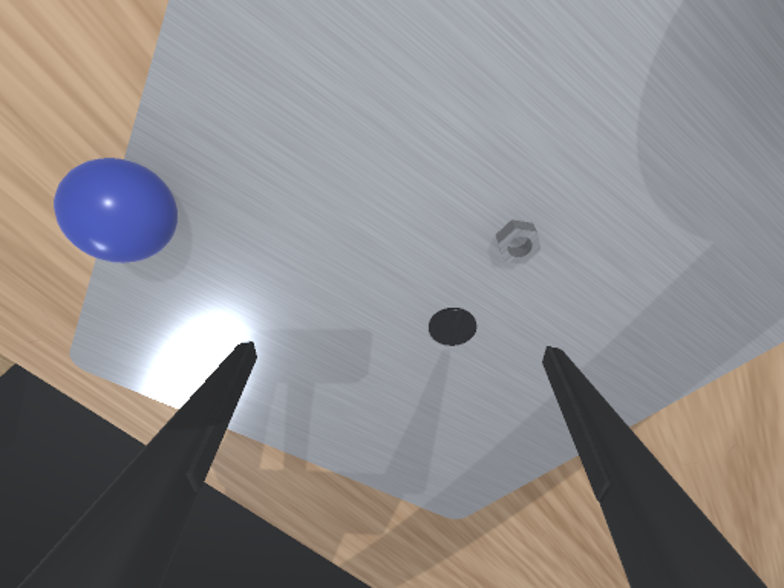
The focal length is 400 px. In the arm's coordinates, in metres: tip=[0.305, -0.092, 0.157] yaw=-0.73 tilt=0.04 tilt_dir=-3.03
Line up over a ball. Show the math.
Ball: at (115, 210)
Going straight down, the gripper lands at: (405, 232)
Offset right in the picture ≈ -0.101 m
Offset up in the picture ≈ 0.024 m
Picture right, in the arm's axes = (cos(yaw), sin(yaw)) = (cos(-0.73), sin(-0.73)) = (0.745, -0.667)
Picture up, in the arm's axes = (-sin(yaw), cos(yaw)) = (0.667, 0.745)
Move = offset right * picture right + offset up * picture up = -0.101 * (0.745, -0.667) + 0.024 * (0.667, 0.745) = (-0.059, 0.085) m
Goal = tip + move = (0.305, -0.092) + (-0.059, 0.085) = (0.246, -0.007) m
Length of the move = sqrt((-0.059)^2 + 0.085^2) = 0.103 m
Already lined up (within 0.02 m)? 0.103 >= 0.02, so no
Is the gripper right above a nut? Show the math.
Nut: at (521, 250)
Going straight down, the gripper lands at: (405, 232)
Offset right in the picture ≈ 0.051 m
Offset up in the picture ≈ -0.006 m
Picture right, in the arm's axes = (cos(yaw), sin(yaw)) = (cos(-0.73), sin(-0.73)) = (0.745, -0.667)
Picture up, in the arm's axes = (-sin(yaw), cos(yaw)) = (0.667, 0.745)
Move = offset right * picture right + offset up * picture up = 0.051 * (0.745, -0.667) + (-0.006) * (0.667, 0.745) = (0.034, -0.038) m
Goal = tip + move = (0.305, -0.092) + (0.034, -0.038) = (0.339, -0.130) m
Length of the move = sqrt(0.034^2 + (-0.038)^2) = 0.051 m
Lined up (within 0.02 m)? 0.051 >= 0.02, so no
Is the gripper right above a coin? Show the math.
Coin: at (452, 326)
Going straight down, the gripper lands at: (405, 232)
Offset right in the picture ≈ 0.025 m
Offset up in the picture ≈ -0.052 m
Picture right, in the arm's axes = (cos(yaw), sin(yaw)) = (cos(-0.73), sin(-0.73)) = (0.745, -0.667)
Picture up, in the arm's axes = (-sin(yaw), cos(yaw)) = (0.667, 0.745)
Move = offset right * picture right + offset up * picture up = 0.025 * (0.745, -0.667) + (-0.052) * (0.667, 0.745) = (-0.016, -0.055) m
Goal = tip + move = (0.305, -0.092) + (-0.016, -0.055) = (0.289, -0.147) m
Length of the move = sqrt((-0.016)^2 + (-0.055)^2) = 0.057 m
Lined up (within 0.02 m)? 0.057 >= 0.02, so no
